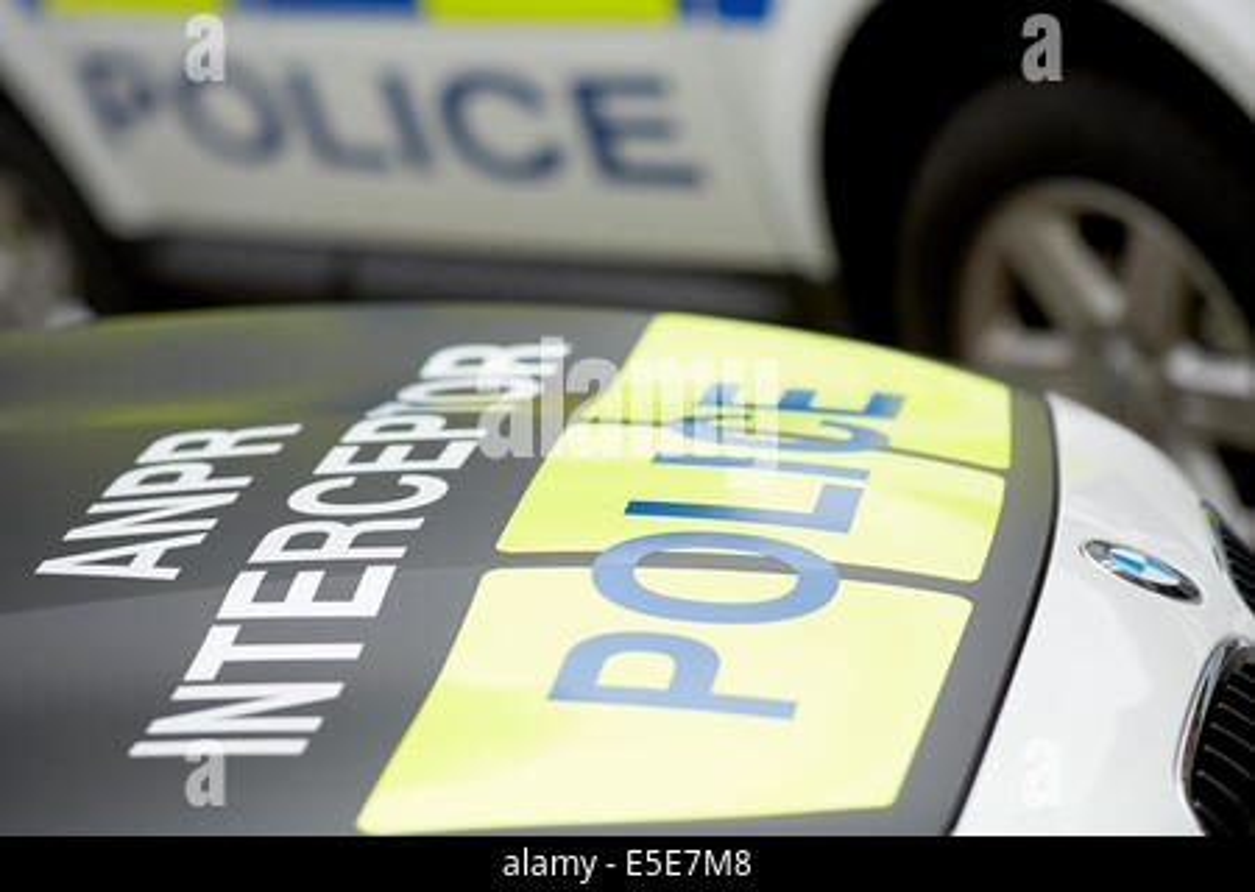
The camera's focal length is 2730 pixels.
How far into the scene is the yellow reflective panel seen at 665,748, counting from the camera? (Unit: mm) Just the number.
1540

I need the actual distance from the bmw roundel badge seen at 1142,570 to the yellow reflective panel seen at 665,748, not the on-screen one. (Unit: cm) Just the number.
43.3

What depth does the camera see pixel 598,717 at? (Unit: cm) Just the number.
156.4

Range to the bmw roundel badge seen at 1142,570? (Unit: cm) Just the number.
181.7

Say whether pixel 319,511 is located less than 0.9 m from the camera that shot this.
no

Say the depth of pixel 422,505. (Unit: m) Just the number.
1.799

